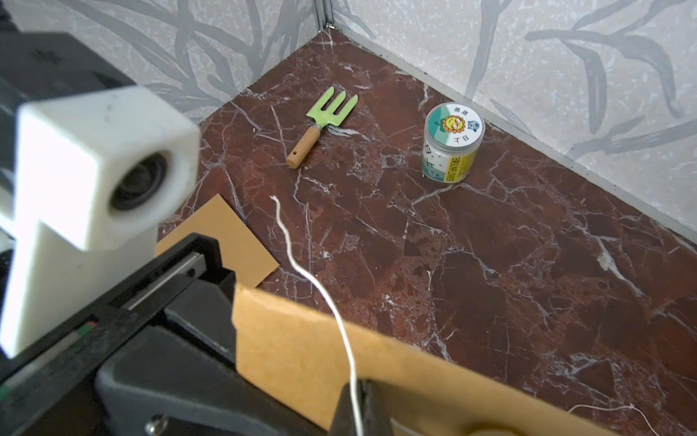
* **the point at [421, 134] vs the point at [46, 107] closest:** The point at [46, 107].
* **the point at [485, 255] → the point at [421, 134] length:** 22.6 centimetres.
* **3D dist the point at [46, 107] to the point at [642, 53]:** 54.9 centimetres.
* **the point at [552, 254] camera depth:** 44.0 centimetres.
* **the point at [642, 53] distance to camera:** 37.4 centimetres.
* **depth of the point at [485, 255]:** 45.0 centimetres.
